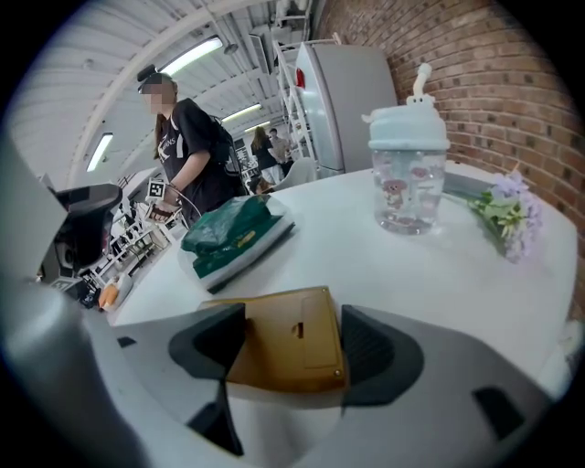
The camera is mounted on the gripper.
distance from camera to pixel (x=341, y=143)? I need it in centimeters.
Looks like 72.1 centimetres.
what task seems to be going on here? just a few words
gripping the tan, flat item
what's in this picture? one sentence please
a gripper's jaws are around a tan, flat item at a white round table that also has a green and white packet, a clear cup with a pale blue lid and some purple flowers, with people and a brick wall in the background.
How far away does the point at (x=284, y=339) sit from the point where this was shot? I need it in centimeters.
8.0 centimetres, roughly.
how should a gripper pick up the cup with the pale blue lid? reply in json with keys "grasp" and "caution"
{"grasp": "close gently around the sides of the clear body, keeping the cup upright", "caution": "don't pull on the straw or squeeze too hard, and avoid tipping it in case there's liquid inside"}
